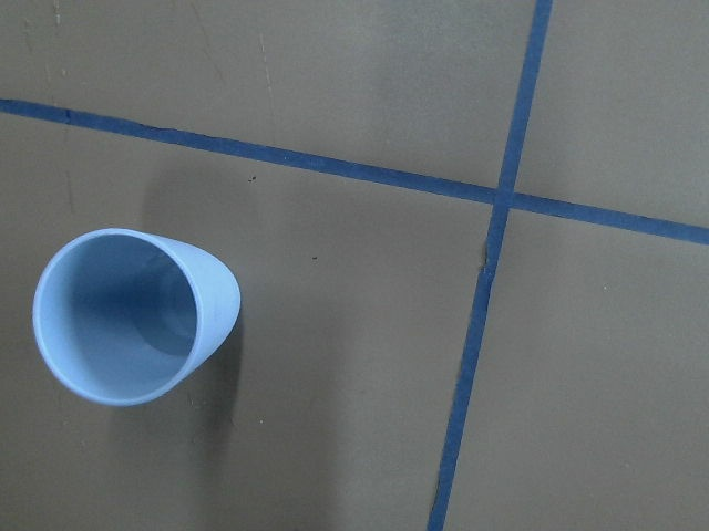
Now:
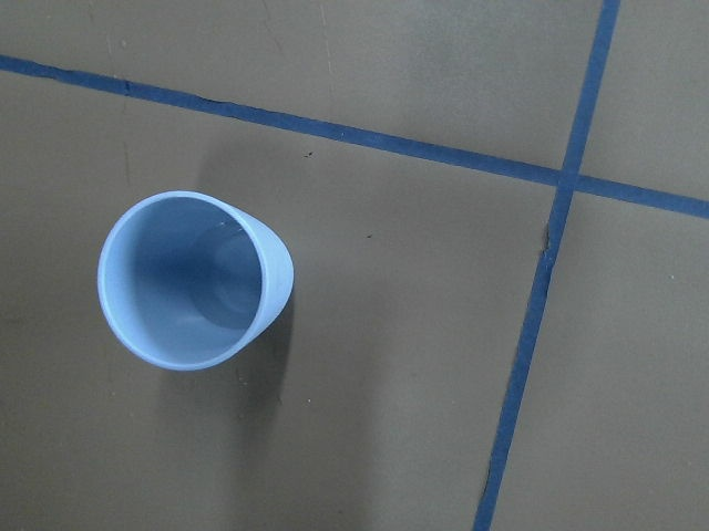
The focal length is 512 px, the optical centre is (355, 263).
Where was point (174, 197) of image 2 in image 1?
[106, 235]
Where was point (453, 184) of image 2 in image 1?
[394, 204]
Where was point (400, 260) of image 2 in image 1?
[346, 280]
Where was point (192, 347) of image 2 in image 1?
[134, 380]
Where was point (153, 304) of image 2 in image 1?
[95, 337]
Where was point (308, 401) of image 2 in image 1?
[260, 422]
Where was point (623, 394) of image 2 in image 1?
[562, 402]
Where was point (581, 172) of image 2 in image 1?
[515, 189]
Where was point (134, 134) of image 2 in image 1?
[76, 162]
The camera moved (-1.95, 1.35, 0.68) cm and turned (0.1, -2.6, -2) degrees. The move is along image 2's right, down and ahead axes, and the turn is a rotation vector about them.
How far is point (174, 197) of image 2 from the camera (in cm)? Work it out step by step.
In image 1: (106, 235)
Lens distortion: small
Without the rotation = (106, 235) rotated by (-0.1, 2.6, 2) degrees = (135, 228)
Shift in x = 135 − 174 = -39 px
Pixels from centre = 135 − 355 = -220 px
Depth = (focal length × move right − pixels from centre × move ahead) ÷ shift = (512 × (-1.95) − (-220) × 0.68) ÷ (-39) = (-998.4 − (-149.6)) ÷ (-39) = -848.8 ÷ (-39) = 21.8 cm
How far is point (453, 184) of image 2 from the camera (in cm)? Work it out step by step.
In image 1: (394, 204)
Lens distortion: small
Without the rotation = (394, 204) rotated by (-0.1, 2.6, 2) degrees = (419, 206)
Shift in x = 419 − 453 = -34 px
Pixels from centre = 419 − 355 = 64 px
Depth = (focal length × move right − pixels from centre × move ahead) ÷ shift = (512 × (-1.95) − 64 × 0.68) ÷ (-34) = (-998.4 − 43.52) ÷ (-34) = -1041.92 ÷ (-34) = 30.6 cm
